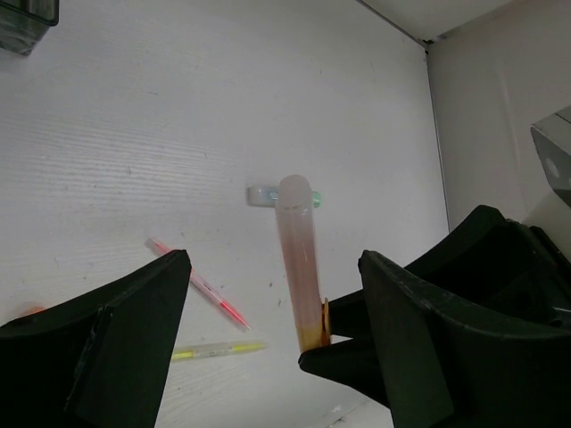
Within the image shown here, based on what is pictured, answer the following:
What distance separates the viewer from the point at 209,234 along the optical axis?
38.3cm

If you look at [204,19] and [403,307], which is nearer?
[403,307]

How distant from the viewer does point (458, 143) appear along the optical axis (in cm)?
87.8

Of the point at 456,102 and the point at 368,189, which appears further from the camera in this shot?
the point at 456,102

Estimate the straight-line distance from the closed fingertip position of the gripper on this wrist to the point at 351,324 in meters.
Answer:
0.083

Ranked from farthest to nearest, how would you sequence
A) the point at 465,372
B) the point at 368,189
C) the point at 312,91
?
the point at 368,189
the point at 312,91
the point at 465,372

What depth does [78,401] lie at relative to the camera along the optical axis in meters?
0.072

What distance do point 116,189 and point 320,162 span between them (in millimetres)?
299

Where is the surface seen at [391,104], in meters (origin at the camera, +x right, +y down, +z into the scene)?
(0.208, -0.231, 0.701)

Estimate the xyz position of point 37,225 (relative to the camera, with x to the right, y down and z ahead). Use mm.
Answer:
(-201, 5, 276)

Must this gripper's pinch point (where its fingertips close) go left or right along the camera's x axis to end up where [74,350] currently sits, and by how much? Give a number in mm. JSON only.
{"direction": "left", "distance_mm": 38}

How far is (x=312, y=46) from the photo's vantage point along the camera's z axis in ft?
1.791

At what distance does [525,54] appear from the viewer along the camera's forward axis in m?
0.774

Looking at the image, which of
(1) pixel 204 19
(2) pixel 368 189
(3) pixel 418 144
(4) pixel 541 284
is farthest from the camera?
(3) pixel 418 144

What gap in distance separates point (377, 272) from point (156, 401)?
3.39 inches

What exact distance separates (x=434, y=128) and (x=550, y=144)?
2.536 ft

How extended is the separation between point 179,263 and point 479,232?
0.463 feet

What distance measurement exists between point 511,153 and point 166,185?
78.3 centimetres

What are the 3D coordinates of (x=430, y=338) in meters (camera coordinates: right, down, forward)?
(0.032, 0.027, 0.078)

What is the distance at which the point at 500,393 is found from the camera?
0.057 meters

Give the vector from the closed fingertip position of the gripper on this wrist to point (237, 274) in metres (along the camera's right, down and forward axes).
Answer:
(-0.052, 0.047, 0.254)

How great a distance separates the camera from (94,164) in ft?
1.018

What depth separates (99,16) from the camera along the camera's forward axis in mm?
328

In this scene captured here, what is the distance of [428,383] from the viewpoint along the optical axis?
80 mm

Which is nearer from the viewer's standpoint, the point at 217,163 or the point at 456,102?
the point at 217,163

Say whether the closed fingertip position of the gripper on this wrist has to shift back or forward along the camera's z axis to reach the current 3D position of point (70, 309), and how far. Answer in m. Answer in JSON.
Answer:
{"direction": "back", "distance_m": 0.066}

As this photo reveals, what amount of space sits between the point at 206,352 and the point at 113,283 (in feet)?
0.945
